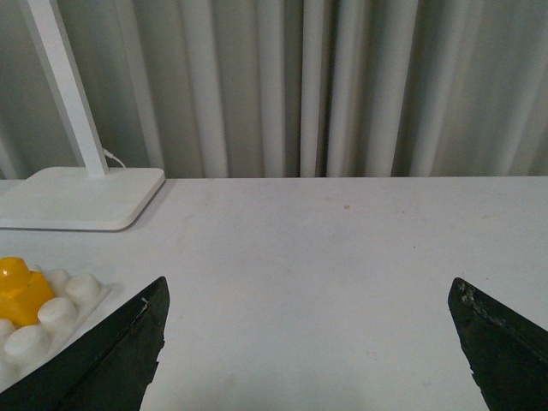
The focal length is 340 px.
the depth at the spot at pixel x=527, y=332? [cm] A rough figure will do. 7 cm or so.
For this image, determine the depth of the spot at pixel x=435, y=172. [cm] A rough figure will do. Its depth is about 61 cm.
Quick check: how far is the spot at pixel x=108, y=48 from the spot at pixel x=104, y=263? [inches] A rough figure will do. It's about 14 in.
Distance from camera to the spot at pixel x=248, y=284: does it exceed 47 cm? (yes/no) No.
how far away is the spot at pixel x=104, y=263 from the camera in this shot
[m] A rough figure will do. That's 0.40 m.
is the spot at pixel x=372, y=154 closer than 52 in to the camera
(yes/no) Yes.
